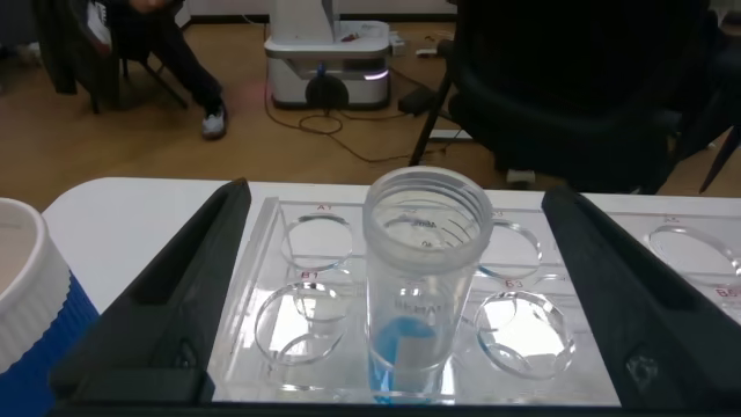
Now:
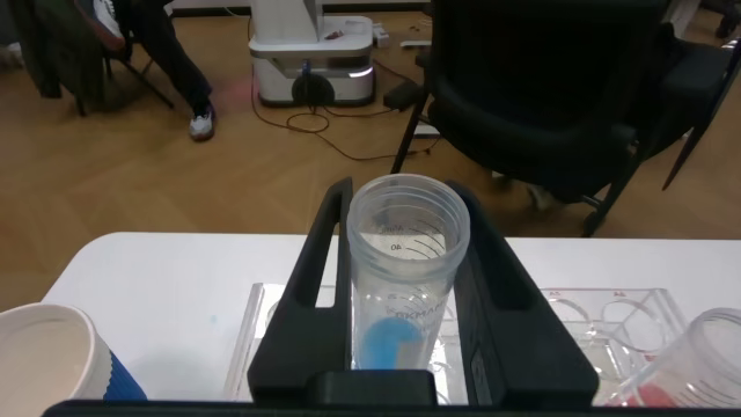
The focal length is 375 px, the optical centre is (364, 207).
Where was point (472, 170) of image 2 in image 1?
[490, 175]
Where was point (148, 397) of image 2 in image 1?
hidden
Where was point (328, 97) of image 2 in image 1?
[342, 100]
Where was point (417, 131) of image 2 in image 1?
[432, 134]
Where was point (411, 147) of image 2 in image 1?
[427, 148]
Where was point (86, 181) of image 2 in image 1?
[95, 175]
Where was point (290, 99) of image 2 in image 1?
[303, 100]
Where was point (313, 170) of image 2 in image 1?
[325, 171]
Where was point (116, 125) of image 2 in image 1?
[129, 123]
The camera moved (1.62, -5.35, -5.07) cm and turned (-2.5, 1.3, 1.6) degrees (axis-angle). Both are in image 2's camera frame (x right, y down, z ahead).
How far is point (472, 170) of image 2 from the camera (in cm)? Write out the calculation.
In image 1: (490, 175)
Lens distortion: small
Corrected for the turn = (490, 175) rotated by (2.5, -1.3, -1.6) degrees = (480, 155)
Shift in y = 155 − 170 = -15 px
Pixels from centre = 155 − 207 = -52 px
Depth = (focal length × move down − pixels from centre × move ahead) / shift = (375 × (-5.35) − (-52) × (-5.07)) / (-15) = (-2006.25 − 263.64) / (-15) = -2269.89 / (-15) = 151.3 cm
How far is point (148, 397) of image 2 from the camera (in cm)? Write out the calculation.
In image 1: hidden, so can't triangulate
Estimated depth ≈ 23.9 cm
